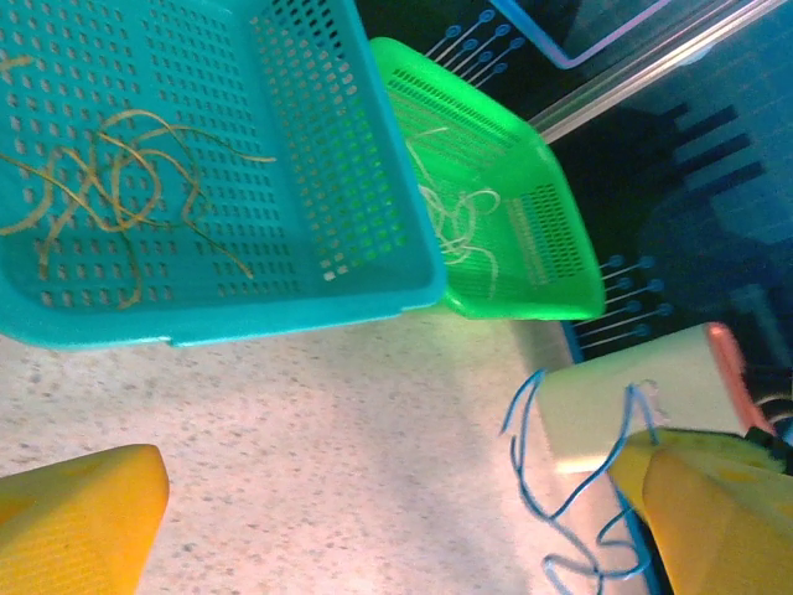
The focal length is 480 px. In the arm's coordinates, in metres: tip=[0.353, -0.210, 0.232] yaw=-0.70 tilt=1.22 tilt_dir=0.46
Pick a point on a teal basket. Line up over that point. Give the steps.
Teal basket: pixel (328, 226)
Where the gripper would land: (63, 542)
Offset right in the image ≈ 0.097 m
Offset up in the image ≈ 0.226 m
Image right, in the arm's axes = (cos(yaw), sin(yaw)) = (cos(-0.70), sin(-0.70)) = (0.765, -0.644)
Image up, in the arm's axes = (-sin(yaw), cos(yaw)) = (0.644, 0.765)
Move = offset right · image right + offset up · image up = 0.097 · (0.765, -0.644) + 0.226 · (0.644, 0.765) = (0.220, 0.110) m
Target = tip + move = (0.353, -0.210) + (0.220, 0.110) = (0.573, -0.100) m
Distance to move = √(0.220² + 0.110²) = 0.246 m
Lined up already (within 0.02 m)? 0.246 ≥ 0.02, so no
